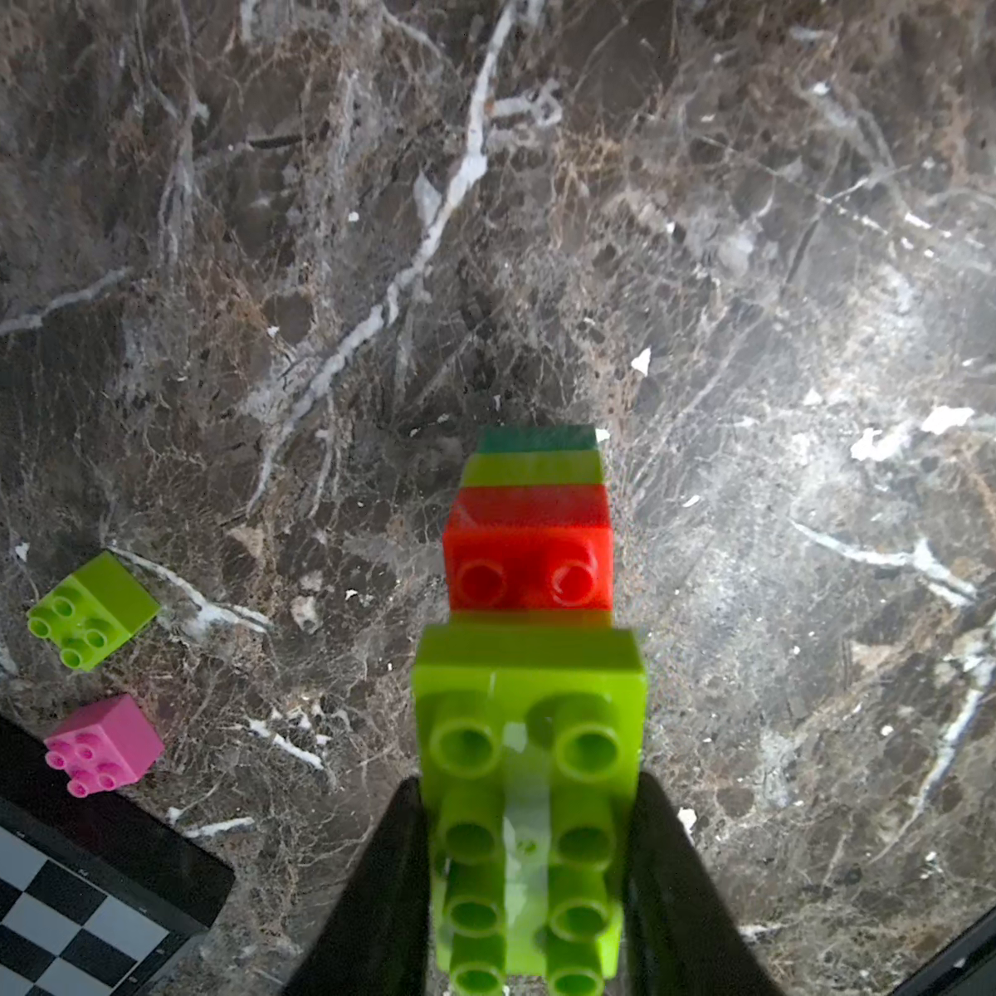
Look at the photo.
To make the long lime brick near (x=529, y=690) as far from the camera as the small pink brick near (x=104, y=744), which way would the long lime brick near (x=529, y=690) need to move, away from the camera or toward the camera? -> Away from the camera
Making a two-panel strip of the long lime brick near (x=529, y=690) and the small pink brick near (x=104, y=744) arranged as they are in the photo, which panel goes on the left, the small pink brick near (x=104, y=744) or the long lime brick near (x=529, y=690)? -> The small pink brick
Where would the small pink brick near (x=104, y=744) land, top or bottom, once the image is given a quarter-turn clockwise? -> Top
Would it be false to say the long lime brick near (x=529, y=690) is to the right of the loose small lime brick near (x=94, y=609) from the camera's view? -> No
